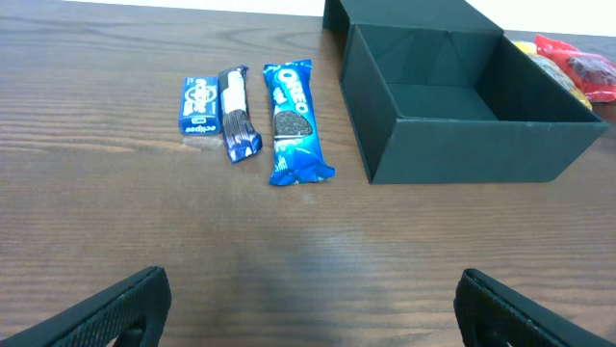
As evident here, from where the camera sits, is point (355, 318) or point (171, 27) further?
point (171, 27)

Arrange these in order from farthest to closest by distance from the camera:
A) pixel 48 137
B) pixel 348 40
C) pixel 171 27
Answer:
pixel 171 27 → pixel 348 40 → pixel 48 137

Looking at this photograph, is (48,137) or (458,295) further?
(48,137)

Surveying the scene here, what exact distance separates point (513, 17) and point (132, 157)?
747mm

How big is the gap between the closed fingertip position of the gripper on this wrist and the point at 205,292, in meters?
0.149

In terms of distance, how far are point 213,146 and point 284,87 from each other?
9.6 centimetres

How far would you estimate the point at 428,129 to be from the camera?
0.817 ft

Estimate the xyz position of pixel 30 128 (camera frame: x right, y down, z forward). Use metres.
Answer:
(-0.273, -0.044, 0.301)

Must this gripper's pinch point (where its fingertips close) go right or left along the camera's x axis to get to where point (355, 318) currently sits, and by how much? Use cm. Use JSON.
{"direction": "right", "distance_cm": 3.2}

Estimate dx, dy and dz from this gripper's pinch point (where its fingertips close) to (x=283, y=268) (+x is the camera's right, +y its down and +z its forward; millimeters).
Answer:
(-20, 37, 139)

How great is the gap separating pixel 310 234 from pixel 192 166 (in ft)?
0.423

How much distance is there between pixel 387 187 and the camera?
0.301 metres

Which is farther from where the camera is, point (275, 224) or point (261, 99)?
point (261, 99)

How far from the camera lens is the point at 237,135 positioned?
0.292m

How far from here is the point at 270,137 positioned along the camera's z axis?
12.98 inches

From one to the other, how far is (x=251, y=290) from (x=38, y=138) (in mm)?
257

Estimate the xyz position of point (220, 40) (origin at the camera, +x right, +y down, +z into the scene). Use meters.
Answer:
(-0.132, -0.196, 0.458)

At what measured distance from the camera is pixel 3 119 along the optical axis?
0.305 meters

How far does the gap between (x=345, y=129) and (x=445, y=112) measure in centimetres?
14.2

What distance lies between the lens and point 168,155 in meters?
0.296

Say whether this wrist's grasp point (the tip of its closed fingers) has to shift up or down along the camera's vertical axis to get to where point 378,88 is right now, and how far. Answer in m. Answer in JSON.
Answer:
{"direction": "up", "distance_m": 0.111}

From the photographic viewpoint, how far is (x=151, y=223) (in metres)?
0.248

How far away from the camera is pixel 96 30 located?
44.1cm

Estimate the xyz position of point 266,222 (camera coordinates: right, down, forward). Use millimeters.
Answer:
(-37, 40, 260)

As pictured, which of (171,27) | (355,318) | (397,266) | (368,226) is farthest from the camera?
(171,27)

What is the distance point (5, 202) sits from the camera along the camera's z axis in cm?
24.6

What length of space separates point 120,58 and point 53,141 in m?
0.158
